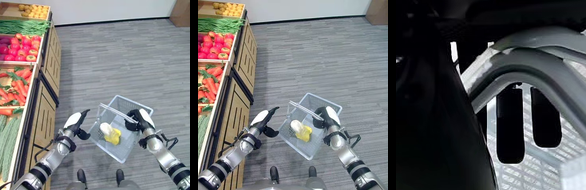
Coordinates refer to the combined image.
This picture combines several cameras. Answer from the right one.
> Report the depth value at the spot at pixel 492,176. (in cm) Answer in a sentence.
The spot at pixel 492,176 sits 7.8 cm from the camera.
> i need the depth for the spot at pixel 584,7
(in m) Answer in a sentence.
The spot at pixel 584,7 has a depth from the camera of 0.057 m.
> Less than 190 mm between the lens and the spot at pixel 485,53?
yep
